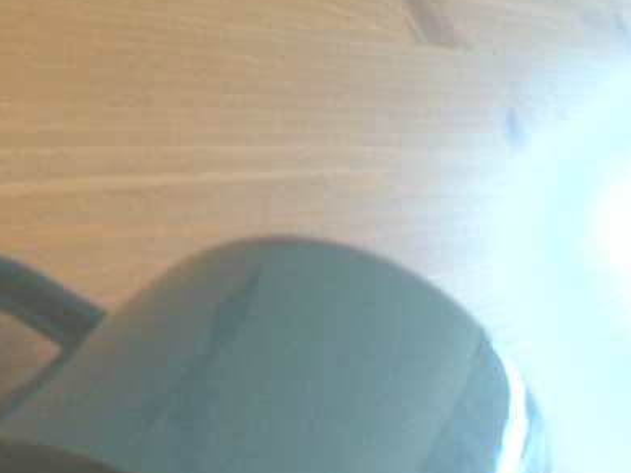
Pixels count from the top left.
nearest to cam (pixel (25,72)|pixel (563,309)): pixel (25,72)
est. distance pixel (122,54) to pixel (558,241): 215 mm
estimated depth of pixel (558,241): 385 mm
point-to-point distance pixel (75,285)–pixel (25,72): 46 mm
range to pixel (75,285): 193 mm
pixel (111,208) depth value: 208 mm
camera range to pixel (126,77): 224 mm
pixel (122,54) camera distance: 226 mm
